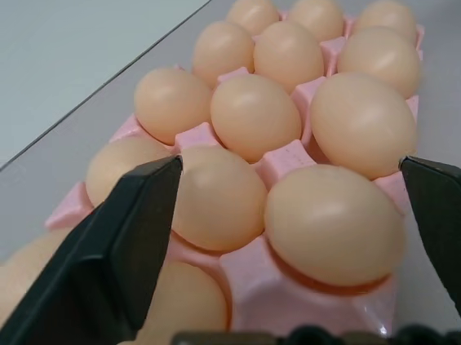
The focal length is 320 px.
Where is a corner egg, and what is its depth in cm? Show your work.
Pixel: (361, 120)
Edges: (311, 103), (415, 147)
Size in the image = √((415 − 311)² + (147 − 103)²) = 113 px
Actual size ≈ 4.4 cm
Distance from the camera = focal length × actual size / size in the image = 320 × 4.4 / 113 = 12.5 cm
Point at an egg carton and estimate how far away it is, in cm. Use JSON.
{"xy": [272, 299], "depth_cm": 10.4}
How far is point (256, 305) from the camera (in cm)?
10.2
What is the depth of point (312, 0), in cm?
20.3
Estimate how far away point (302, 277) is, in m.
0.108
